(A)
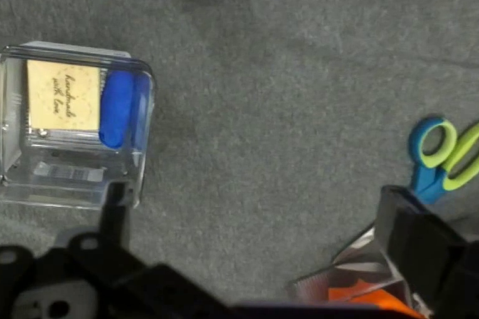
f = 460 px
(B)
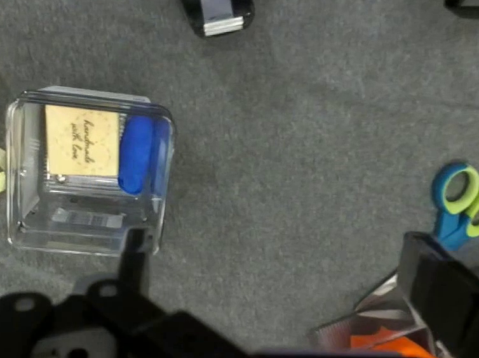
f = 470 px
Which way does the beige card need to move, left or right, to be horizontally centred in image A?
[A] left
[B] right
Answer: [B]
